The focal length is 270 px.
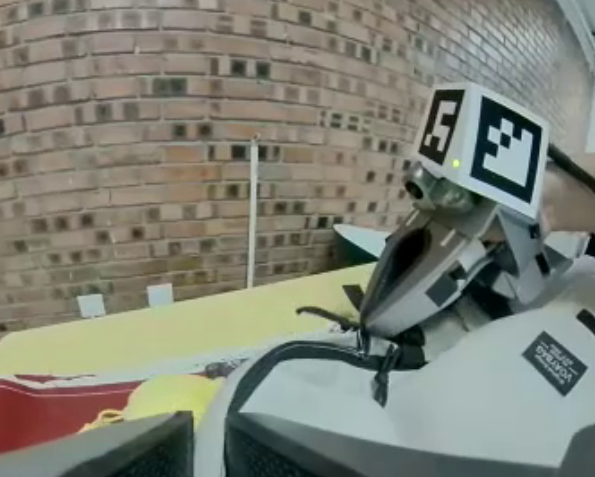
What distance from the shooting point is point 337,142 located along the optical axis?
0.98m

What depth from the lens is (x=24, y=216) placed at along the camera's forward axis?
52.2 cm

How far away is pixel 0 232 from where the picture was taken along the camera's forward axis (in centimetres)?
48.8

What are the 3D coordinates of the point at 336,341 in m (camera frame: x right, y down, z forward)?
(0.035, 0.085, 0.225)

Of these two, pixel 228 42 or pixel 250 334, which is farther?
pixel 228 42

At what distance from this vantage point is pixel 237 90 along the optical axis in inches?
29.29

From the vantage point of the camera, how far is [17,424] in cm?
9.3

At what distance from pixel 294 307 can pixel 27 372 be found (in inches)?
11.69

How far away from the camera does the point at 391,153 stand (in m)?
1.13

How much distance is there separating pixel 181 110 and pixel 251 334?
2.205 ft

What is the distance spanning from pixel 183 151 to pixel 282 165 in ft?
1.06

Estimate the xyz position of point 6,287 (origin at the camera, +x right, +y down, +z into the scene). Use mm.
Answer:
(-911, 129, 531)

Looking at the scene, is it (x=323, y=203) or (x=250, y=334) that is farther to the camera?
(x=323, y=203)

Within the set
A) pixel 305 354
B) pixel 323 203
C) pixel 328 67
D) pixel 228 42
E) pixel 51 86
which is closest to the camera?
pixel 305 354

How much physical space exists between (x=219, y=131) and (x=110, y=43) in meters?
0.38

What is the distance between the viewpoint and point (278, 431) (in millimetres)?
83

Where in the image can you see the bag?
(486,388)

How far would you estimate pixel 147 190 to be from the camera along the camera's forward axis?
2.318ft
